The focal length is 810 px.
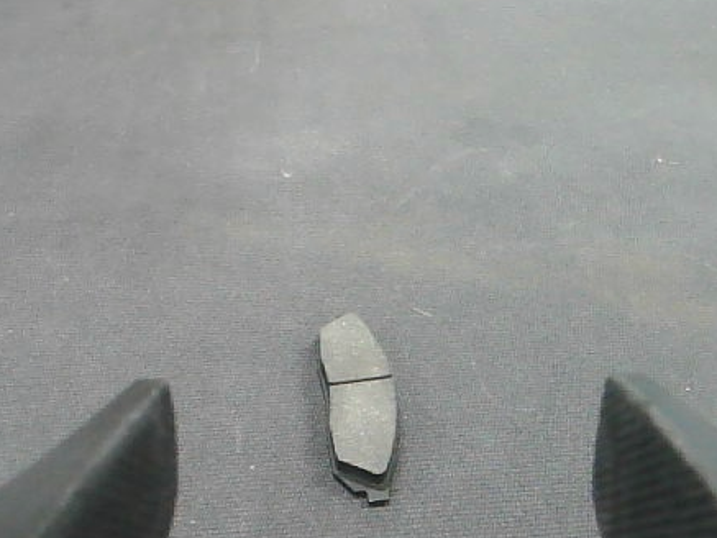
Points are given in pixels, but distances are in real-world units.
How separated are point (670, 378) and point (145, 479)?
0.372m

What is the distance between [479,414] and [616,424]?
0.296m

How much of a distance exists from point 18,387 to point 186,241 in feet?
0.422

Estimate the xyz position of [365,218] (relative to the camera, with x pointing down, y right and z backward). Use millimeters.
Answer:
(-32, 4, -517)

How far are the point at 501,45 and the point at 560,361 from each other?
380mm

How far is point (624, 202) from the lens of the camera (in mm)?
541

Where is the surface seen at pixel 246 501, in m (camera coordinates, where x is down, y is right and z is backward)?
(0.101, -0.049, -0.364)

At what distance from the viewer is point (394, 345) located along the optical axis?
1.429ft

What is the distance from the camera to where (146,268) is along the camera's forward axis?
474 mm

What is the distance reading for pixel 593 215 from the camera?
52.8 cm

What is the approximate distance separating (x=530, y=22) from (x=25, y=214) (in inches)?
19.22

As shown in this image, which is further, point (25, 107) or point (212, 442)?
point (25, 107)

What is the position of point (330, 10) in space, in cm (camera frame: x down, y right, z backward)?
(-24.4, -2.7, -75.7)

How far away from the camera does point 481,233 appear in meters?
0.510

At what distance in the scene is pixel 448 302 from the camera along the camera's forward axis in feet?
1.514

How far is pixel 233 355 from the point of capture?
1.399 ft

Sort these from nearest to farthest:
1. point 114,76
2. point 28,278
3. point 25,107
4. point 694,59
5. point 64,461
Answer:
point 64,461
point 28,278
point 25,107
point 114,76
point 694,59

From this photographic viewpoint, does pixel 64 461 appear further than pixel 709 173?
No

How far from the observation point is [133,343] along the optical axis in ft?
1.411

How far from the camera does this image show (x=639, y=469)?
0.345 ft

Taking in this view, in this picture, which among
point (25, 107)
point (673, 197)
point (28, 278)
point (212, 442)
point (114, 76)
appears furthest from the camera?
point (114, 76)

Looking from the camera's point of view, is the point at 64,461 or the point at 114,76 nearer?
the point at 64,461

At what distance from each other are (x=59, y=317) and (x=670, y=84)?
1.687 feet
